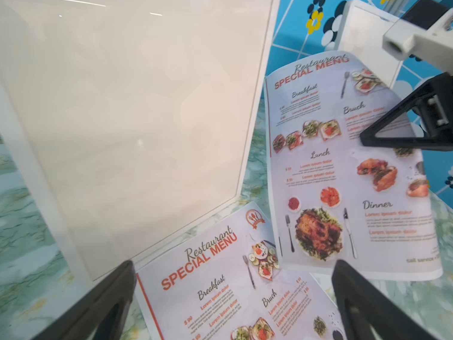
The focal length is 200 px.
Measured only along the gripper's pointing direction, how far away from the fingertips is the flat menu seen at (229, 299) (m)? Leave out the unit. 0.086
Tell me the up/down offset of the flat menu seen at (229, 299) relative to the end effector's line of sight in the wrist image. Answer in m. 0.173 down
